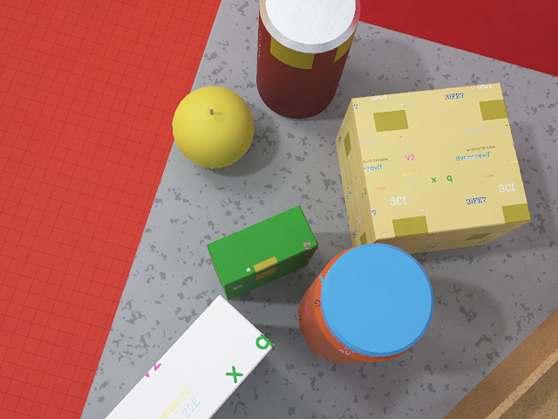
Looking at this photo, what's the depth of the box @ x=262, y=252? A rough figure will do. Answer: Around 42 cm
Find out if the can @ x=302, y=52 is farther than 22 cm from the camera
Yes or no? Answer: Yes
Camera distance of the jar @ x=367, y=305? A rough figure will do. Answer: Around 36 cm
From where this photo was taken, how far away is pixel x=1, y=156? A rough figure will do. Answer: Around 135 cm
Could you estimate how far pixel x=45, y=271 is from the camera? A rough figure will do. Answer: Around 129 cm
Camera distance of pixel x=65, y=105? A rough figure will do. Answer: Around 138 cm
What depth would a depth sensor at the camera report for pixel x=168, y=97? A rough figure will do. Answer: Around 139 cm
Looking at this photo, what's the depth of pixel x=90, y=359? A rough figure will do. Answer: Around 126 cm
